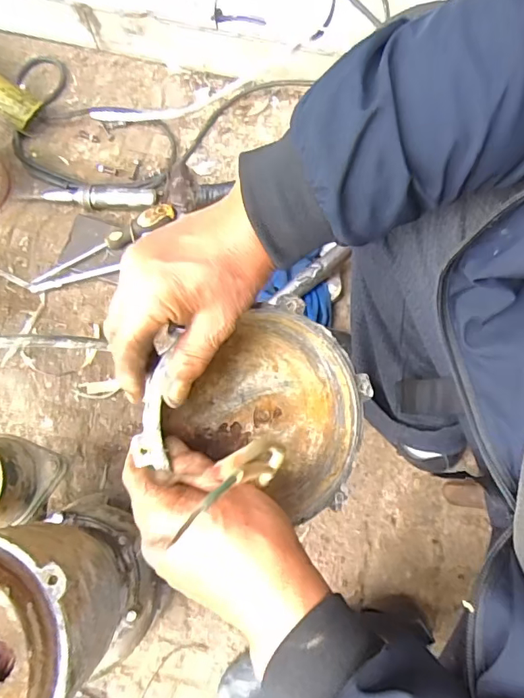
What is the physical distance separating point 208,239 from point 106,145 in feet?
1.99

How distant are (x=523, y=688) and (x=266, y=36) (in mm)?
814

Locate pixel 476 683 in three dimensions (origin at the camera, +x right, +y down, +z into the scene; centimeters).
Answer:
(11.1, 17.3, 25.3)

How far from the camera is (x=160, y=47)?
797 mm

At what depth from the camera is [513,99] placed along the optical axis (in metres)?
0.27

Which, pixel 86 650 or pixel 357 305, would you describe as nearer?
pixel 86 650

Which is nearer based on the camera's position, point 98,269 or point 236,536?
point 236,536

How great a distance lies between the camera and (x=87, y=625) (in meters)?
0.36

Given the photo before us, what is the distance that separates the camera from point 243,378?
0.43 metres

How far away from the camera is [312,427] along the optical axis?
1.425ft

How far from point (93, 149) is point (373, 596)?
79.1 cm

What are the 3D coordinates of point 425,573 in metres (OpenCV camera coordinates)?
(0.212, 0.292, 0.636)

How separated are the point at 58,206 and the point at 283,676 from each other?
73.3 centimetres

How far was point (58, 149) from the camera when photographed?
0.80 meters

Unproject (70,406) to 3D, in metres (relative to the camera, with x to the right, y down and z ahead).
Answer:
(-0.273, 0.082, 0.698)

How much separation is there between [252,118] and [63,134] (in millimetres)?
314

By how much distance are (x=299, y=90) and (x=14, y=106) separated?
17.82 inches

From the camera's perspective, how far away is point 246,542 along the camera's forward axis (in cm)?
27.9

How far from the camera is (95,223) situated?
758 mm

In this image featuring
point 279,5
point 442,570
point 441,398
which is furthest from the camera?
point 279,5

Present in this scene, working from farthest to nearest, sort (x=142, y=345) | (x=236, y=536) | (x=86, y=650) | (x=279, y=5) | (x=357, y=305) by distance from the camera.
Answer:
(x=279, y=5) → (x=357, y=305) → (x=86, y=650) → (x=142, y=345) → (x=236, y=536)

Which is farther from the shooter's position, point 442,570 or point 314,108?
point 442,570

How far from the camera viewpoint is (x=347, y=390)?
387 millimetres
